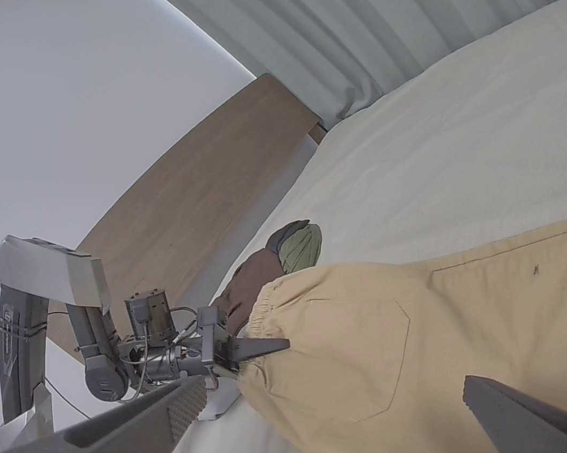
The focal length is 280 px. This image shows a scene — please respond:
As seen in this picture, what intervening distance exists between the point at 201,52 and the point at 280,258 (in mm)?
1268

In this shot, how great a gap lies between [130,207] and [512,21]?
150.8 cm

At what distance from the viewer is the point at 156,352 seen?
329mm

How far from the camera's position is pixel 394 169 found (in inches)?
21.76

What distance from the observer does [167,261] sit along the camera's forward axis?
0.977 metres

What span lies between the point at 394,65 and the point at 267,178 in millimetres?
746

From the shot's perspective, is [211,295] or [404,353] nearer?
[404,353]

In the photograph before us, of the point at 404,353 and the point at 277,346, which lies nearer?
the point at 404,353

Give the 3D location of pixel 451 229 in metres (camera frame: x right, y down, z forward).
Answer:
(0.207, 0.002, 0.306)

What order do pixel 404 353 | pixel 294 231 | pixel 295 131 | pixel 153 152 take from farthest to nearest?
pixel 295 131
pixel 153 152
pixel 294 231
pixel 404 353

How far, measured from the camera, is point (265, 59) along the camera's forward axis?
1.290 metres

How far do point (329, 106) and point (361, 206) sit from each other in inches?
37.25

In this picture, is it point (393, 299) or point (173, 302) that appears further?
point (173, 302)

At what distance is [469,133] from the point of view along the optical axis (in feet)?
1.348

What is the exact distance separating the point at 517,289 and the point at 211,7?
5.315 feet

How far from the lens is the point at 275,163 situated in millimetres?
1276

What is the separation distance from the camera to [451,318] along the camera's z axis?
0.207 meters

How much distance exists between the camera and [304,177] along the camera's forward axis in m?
1.120

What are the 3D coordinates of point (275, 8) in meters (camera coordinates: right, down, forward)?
(-0.071, -0.977, 1.082)

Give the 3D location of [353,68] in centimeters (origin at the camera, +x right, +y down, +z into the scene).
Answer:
(29.9, -72.7, 115.6)

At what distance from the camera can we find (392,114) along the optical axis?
0.849 m

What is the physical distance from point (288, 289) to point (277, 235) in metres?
0.340

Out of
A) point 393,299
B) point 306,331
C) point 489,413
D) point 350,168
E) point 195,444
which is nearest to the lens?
point 489,413
